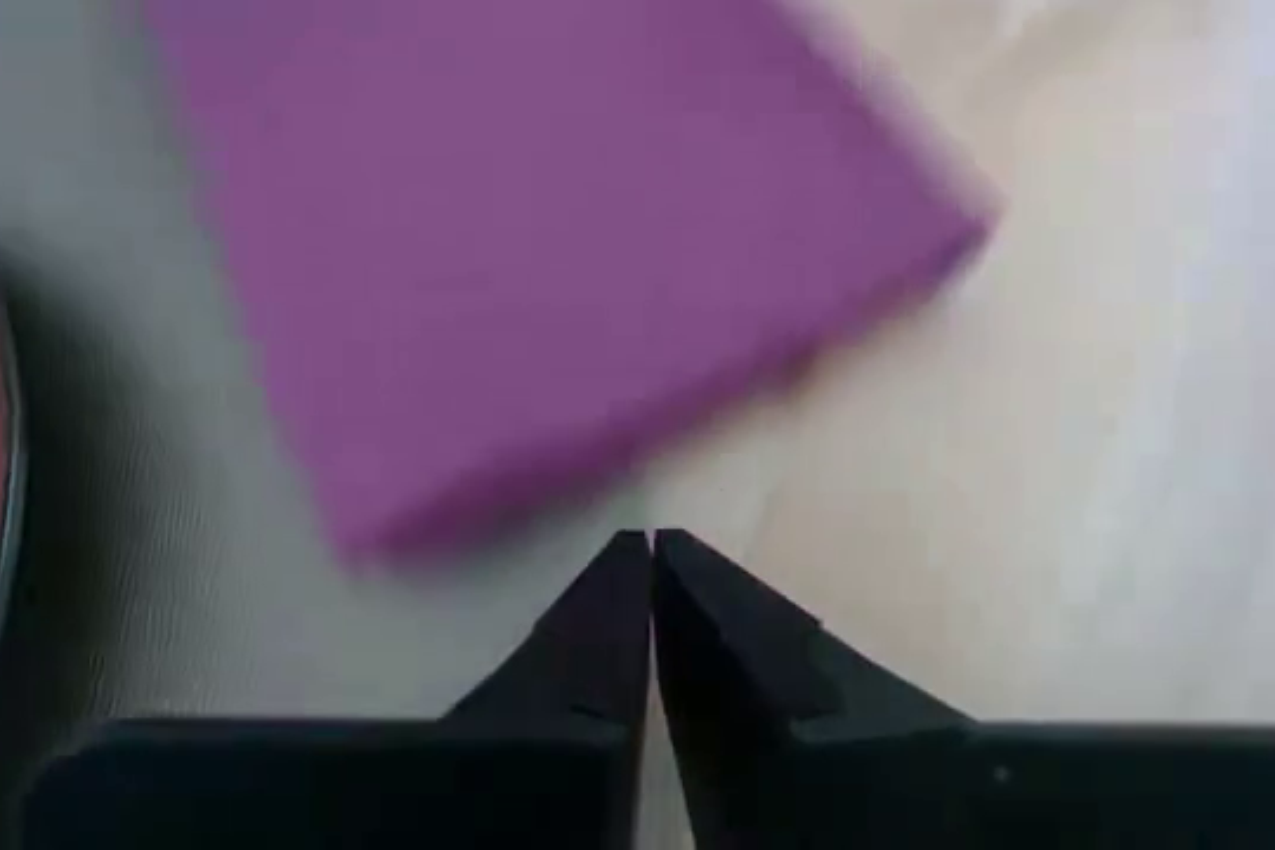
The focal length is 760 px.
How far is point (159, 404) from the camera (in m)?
0.152
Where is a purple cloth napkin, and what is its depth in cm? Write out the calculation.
Location: (565, 201)
Opposite edges: (236, 292), (857, 87)
Size in the image = √((857 − 236)² + (292 − 87)²) = 654 px
Physical size ≈ 11.7 cm
Distance from the camera = focal length × physical size ÷ size in the image = 760 × 11.7 ÷ 654 = 13.6 cm
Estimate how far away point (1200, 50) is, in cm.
14.1
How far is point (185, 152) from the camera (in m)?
0.173
